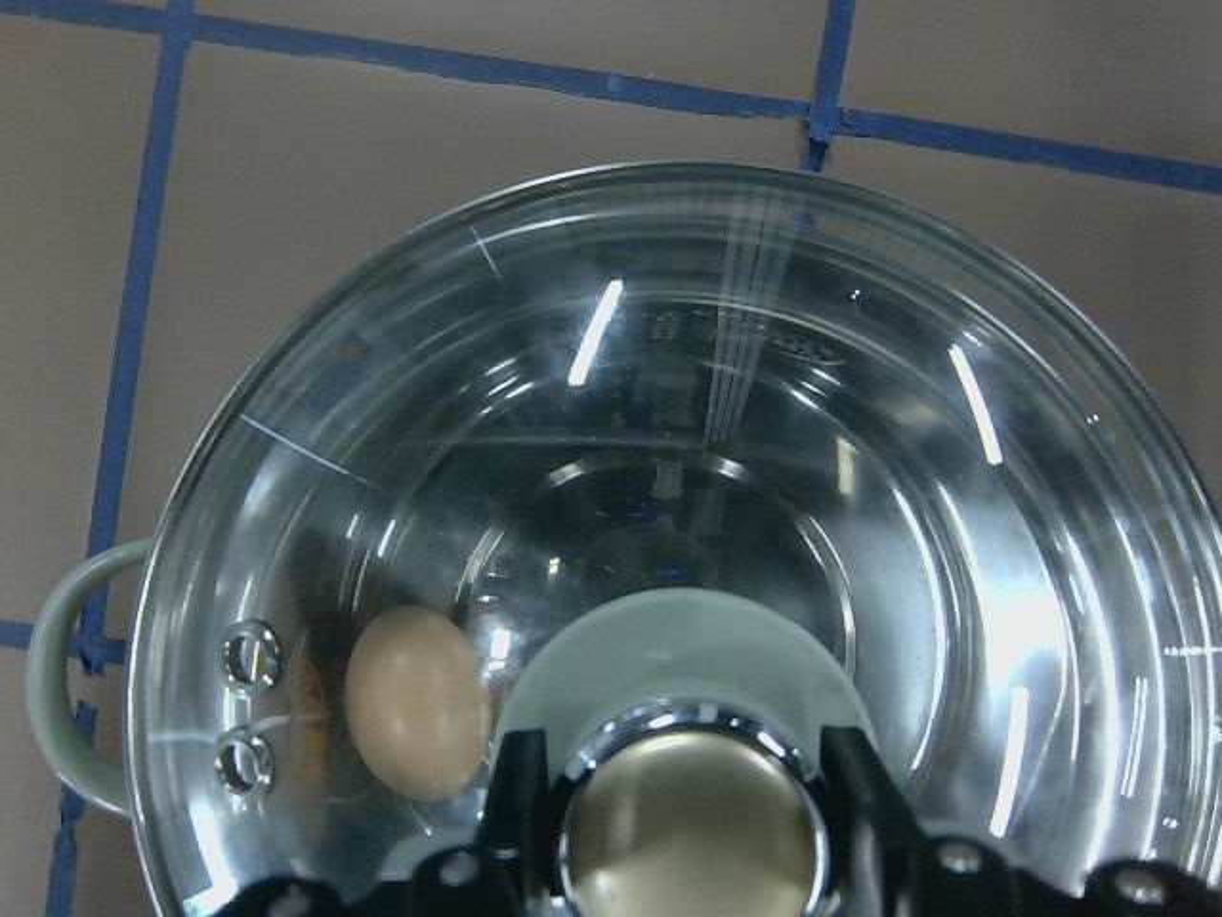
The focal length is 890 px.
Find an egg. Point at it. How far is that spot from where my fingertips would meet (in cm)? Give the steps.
Where the fingertips would meet: pixel (680, 778), depth: about 16.0 cm
Egg: pixel (417, 705), depth: about 23.6 cm
Forward = object depth - fingertip depth = 23.6 - 16.0 = 7.6 cm
Right of the fingertips: about -6.4 cm
Down from the fingertips: about 0.8 cm
Straight-line distance = sqrt(forward^2 + right^2 + down^2) = sqrt(7.6^2 + (-6.4)^2 + 0.8^2) = 10.0 cm
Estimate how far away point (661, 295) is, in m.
0.214
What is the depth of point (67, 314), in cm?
33.5
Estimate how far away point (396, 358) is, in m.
0.212
